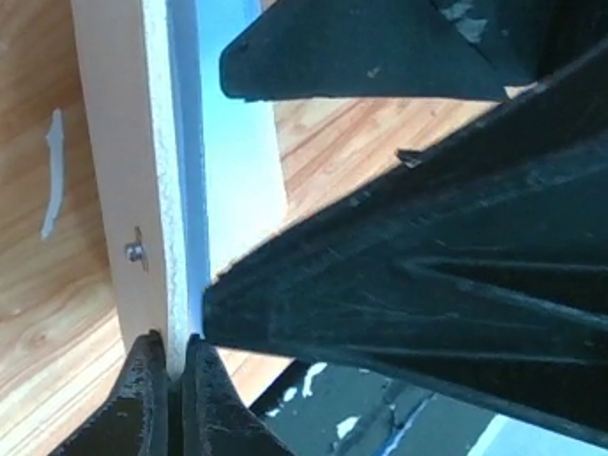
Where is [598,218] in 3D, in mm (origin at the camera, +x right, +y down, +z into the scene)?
(40, -1, 113)

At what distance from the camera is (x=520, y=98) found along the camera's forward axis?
0.350 ft

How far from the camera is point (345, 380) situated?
307 mm

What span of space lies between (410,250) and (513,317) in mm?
22

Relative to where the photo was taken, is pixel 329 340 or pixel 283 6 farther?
pixel 283 6

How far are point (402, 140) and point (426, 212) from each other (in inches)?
8.18

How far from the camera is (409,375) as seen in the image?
5.13 inches

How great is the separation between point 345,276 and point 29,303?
10.9cm

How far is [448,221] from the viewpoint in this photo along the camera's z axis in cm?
11.2

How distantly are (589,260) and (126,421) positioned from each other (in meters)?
0.071

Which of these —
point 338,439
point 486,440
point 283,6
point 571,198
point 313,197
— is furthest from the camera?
point 486,440

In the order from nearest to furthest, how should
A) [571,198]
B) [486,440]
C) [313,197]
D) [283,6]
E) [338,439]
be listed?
[571,198], [283,6], [313,197], [338,439], [486,440]

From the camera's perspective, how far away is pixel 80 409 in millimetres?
210

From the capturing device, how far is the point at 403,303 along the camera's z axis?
0.404ft

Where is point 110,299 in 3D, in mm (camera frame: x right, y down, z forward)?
(-55, 20, 213)

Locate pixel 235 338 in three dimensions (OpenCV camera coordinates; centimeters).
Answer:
(-1.2, 1.9, 12.8)

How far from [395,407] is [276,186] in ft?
0.491

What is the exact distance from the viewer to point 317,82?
0.192 meters

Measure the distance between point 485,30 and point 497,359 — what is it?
0.288 feet

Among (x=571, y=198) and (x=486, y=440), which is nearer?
(x=571, y=198)

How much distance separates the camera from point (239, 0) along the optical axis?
0.659ft

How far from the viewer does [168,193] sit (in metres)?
0.105

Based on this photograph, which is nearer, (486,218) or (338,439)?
(486,218)
